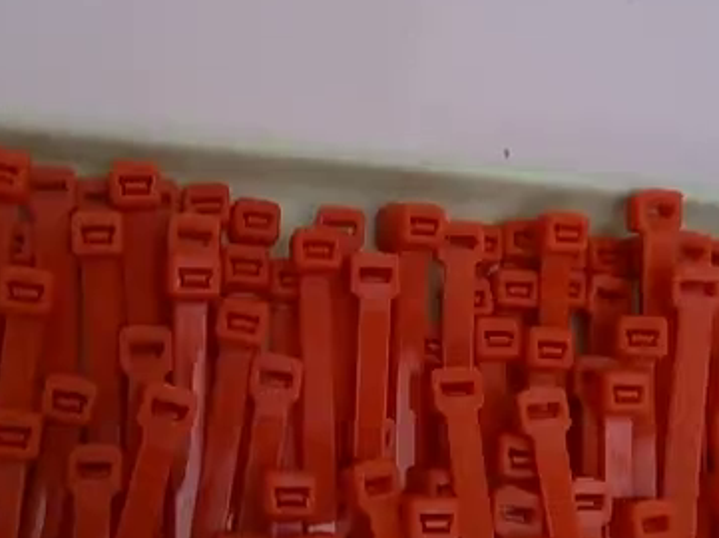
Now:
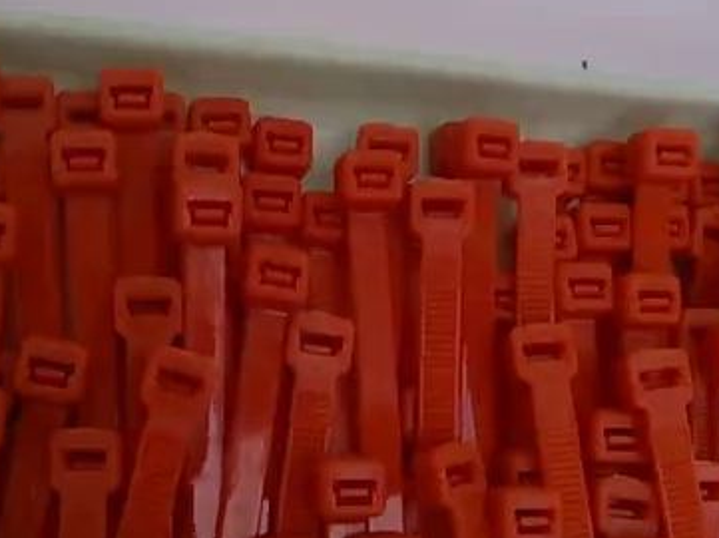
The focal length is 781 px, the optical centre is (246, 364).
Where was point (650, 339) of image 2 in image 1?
[549, 379]
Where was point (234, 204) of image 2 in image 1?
[214, 270]
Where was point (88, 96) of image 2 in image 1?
[101, 183]
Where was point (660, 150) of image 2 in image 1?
[558, 229]
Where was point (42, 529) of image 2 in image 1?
[60, 523]
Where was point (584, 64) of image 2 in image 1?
[506, 153]
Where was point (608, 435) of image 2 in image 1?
[512, 456]
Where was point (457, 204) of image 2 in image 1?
[386, 271]
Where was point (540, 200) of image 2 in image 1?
[462, 267]
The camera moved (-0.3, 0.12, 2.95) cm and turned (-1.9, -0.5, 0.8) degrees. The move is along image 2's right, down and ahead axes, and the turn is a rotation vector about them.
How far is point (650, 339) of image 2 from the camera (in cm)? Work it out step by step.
In image 1: (549, 379)
Lens distortion: small
With the camera's turn undone = (549, 379) rotated by (1.9, 0.5, -0.8) degrees = (557, 349)
Disparity in x = 557 - 650 = -93 px
Pixels from centre = 557 - 246 = 311 px
Depth = (focal length * move right - pixels from centre * move ahead) / disparity = (781 * (-0.3) - 311 * 2.95) / (-93) = (-234.3 - 917.45) / (-93) = -1151.75 / (-93) = 12.4 cm
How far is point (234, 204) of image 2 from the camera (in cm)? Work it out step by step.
In image 1: (214, 270)
Lens distortion: small
With the camera's turn undone = (214, 270) rotated by (1.9, 0.5, -0.8) degrees = (219, 244)
Disparity in y = 244 - 204 = 40 px
Pixels from centre = 244 - 364 = -120 px
Depth = (focal length * move down - pixels from centre * move ahead) / disparity = (781 * 0.12 - (-120) * 2.95) / 40 = (93.72 - (-354)) / 40 = 447.72 / 40 = 11.2 cm
